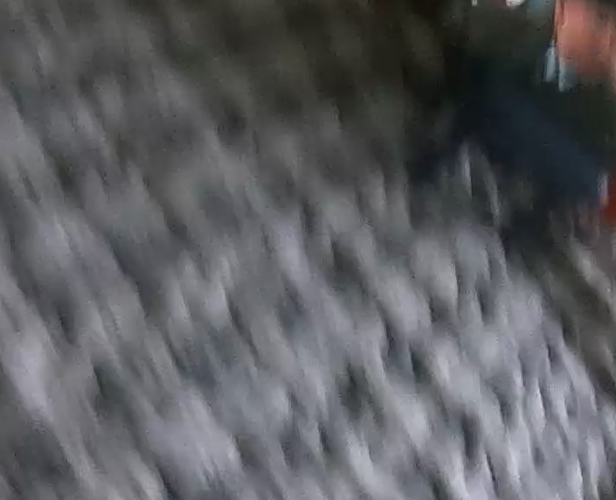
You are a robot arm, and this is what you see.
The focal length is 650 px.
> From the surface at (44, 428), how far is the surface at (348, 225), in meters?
Roughly 0.131 meters in a straight line.
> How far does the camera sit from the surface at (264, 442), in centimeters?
The surface at (264, 442) sits about 17.1 centimeters away.
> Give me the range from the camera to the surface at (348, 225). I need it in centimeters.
I'd say 23.6 centimeters.
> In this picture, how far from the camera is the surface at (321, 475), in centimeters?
It's about 17.5 centimeters away.
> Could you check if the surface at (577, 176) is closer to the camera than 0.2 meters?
No
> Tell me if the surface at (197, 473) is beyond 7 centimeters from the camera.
Yes
